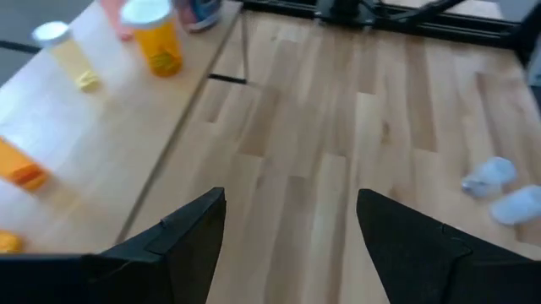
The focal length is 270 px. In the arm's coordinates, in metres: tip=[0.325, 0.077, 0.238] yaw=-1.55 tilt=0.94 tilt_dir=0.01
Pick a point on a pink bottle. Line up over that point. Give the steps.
Pink bottle: pixel (113, 13)
Where the gripper would land: (279, 291)
Error right in the picture ≈ -0.188 m
Error up in the picture ≈ 0.254 m
Picture right, in the arm's axes = (cos(yaw), sin(yaw)) = (cos(-1.55), sin(-1.55)) = (0.021, -1.000)
Picture up, in the arm's axes = (-sin(yaw), cos(yaw)) = (1.000, 0.021)
Move = error right · picture right + error up · picture up = -0.188 · (0.021, -1.000) + 0.254 · (1.000, 0.021) = (0.250, 0.193) m
Goal = tip + move = (0.325, 0.077) + (0.250, 0.193) = (0.575, 0.270) m
Distance to move = √(0.250² + 0.193²) = 0.316 m
Lined up already (within 0.02 m)? 0.316 ≥ 0.02, so no
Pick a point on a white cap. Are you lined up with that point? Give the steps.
White cap: pixel (51, 33)
Where the gripper would land: (279, 291)
Error right in the picture ≈ -0.202 m
Error up in the picture ≈ 0.174 m
Picture right, in the arm's axes = (cos(yaw), sin(yaw)) = (cos(-1.55), sin(-1.55)) = (0.021, -1.000)
Picture up, in the arm's axes = (-sin(yaw), cos(yaw)) = (1.000, 0.021)
Move = error right · picture right + error up · picture up = -0.202 · (0.021, -1.000) + 0.174 · (1.000, 0.021) = (0.170, 0.206) m
Goal = tip + move = (0.325, 0.077) + (0.170, 0.206) = (0.495, 0.283) m
Distance to move = √(0.170² + 0.206²) = 0.267 m
Lined up (within 0.02 m)? 0.267 ≥ 0.02, so no
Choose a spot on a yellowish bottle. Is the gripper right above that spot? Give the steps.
Yellowish bottle: pixel (21, 171)
Where the gripper would land: (279, 291)
Error right in the picture ≈ -0.205 m
Error up in the picture ≈ 0.060 m
Picture right, in the arm's axes = (cos(yaw), sin(yaw)) = (cos(-1.55), sin(-1.55)) = (0.021, -1.000)
Picture up, in the arm's axes = (-sin(yaw), cos(yaw)) = (1.000, 0.021)
Move = error right · picture right + error up · picture up = -0.205 · (0.021, -1.000) + 0.060 · (1.000, 0.021) = (0.056, 0.206) m
Goal = tip + move = (0.325, 0.077) + (0.056, 0.206) = (0.381, 0.283) m
Distance to move = √(0.056² + 0.206²) = 0.213 m
Lined up (within 0.02 m)? 0.213 ≥ 0.02, so no
